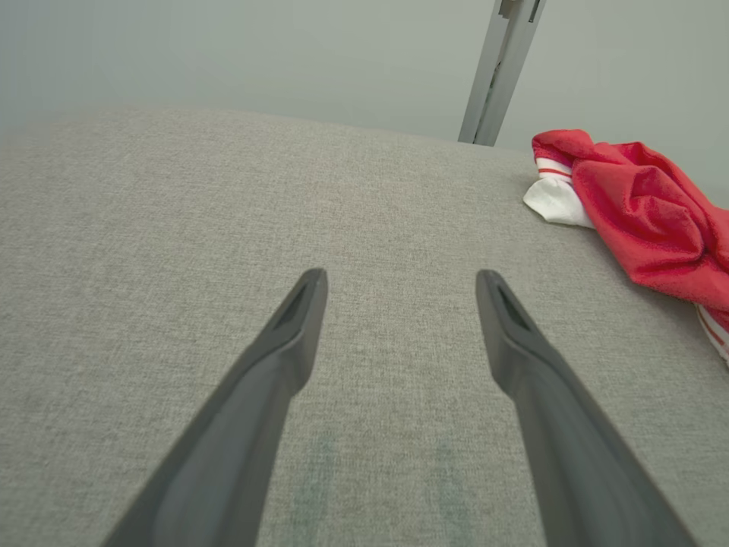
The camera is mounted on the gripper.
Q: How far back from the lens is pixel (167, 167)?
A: Estimated at 28 centimeters.
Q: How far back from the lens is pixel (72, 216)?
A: Estimated at 23 centimeters.
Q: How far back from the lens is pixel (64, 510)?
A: Estimated at 13 centimeters.
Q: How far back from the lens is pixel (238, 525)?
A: Estimated at 6 centimeters.
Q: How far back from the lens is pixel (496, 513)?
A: Estimated at 14 centimeters.
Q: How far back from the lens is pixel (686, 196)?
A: Estimated at 22 centimeters.
